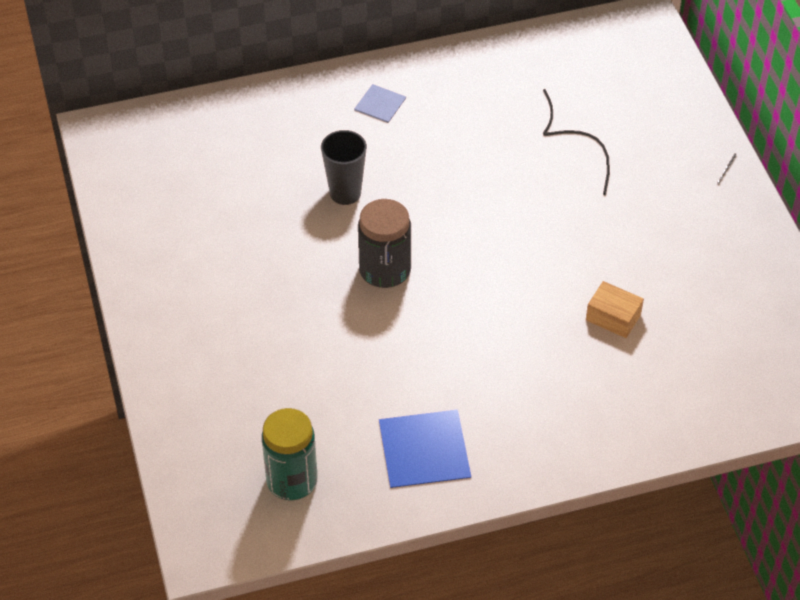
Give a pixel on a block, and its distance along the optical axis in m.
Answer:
(614, 309), 2.447 m

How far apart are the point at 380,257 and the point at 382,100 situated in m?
0.378

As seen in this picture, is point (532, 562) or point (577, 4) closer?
point (577, 4)

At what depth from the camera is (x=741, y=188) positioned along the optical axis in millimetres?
2634

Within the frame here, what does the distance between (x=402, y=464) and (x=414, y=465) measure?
16 mm

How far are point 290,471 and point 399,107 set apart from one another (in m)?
0.729

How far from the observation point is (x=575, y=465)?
7.660 feet

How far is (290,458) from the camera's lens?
7.273 feet

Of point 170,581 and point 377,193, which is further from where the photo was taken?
point 377,193

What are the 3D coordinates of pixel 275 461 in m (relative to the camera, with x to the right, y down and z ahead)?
(-0.157, 0.204, 2.228)

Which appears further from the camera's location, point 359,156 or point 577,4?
point 577,4

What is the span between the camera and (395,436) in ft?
7.742

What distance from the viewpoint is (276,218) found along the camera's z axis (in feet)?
8.527

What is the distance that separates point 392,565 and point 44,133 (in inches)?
52.29

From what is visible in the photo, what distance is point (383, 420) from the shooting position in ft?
7.794

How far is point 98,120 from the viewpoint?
2722 millimetres

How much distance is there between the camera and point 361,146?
2.570 m

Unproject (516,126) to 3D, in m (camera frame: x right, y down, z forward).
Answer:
(0.179, -0.267, 2.713)

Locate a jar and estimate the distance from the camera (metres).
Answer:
(384, 243), 2.438 metres
